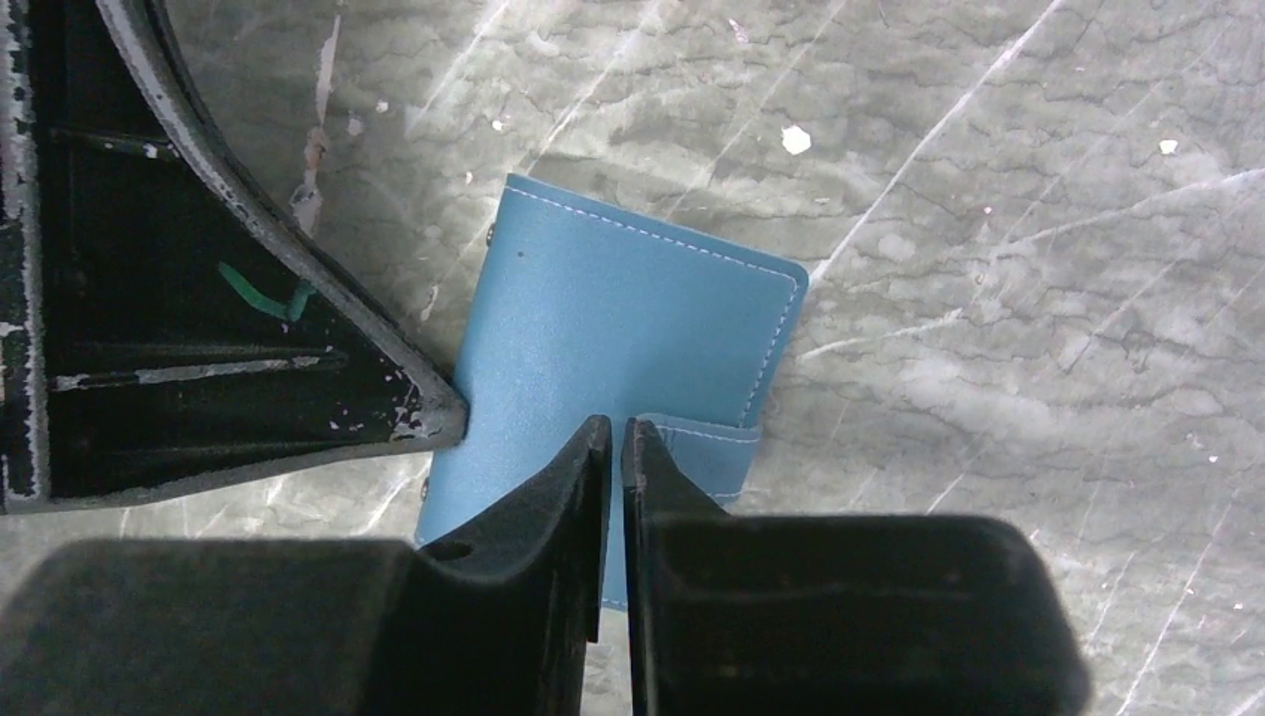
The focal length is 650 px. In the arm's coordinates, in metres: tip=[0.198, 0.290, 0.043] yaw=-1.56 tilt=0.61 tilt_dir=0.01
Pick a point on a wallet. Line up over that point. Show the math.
Wallet: at (634, 313)
Where the gripper would land: (622, 410)
Offset right in the picture ≈ 0.003 m
Offset up in the picture ≈ 0.025 m
Picture right, in the arm's axes = (cos(yaw), sin(yaw)) = (cos(-1.56), sin(-1.56)) = (0.011, -1.000)
Picture up, in the arm's axes = (-sin(yaw), cos(yaw)) = (1.000, 0.011)
Move = offset right × picture right + offset up × picture up = 0.003 × (0.011, -1.000) + 0.025 × (1.000, 0.011) = (0.025, -0.003) m
New position = tip + move = (0.198, 0.290) + (0.025, -0.003) = (0.223, 0.287) m
Distance to move = √(0.025² + (-0.003)²) = 0.025 m
Lined up before moving (within 0.02 m)? 0.025 ≥ 0.02, so no
